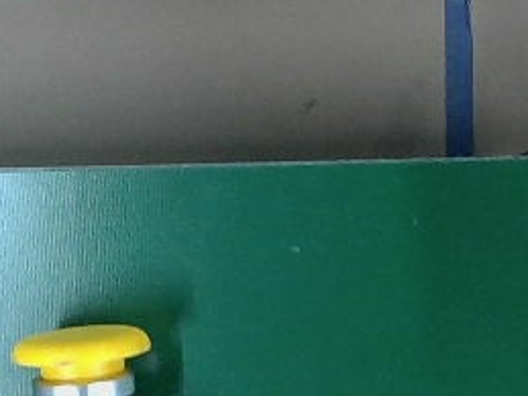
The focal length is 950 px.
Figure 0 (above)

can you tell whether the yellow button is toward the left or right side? left
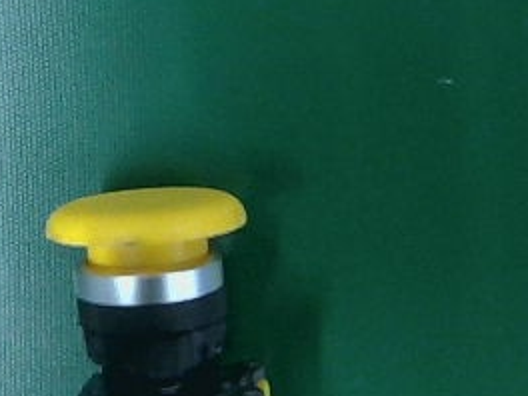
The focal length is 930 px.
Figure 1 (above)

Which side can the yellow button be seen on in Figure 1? left
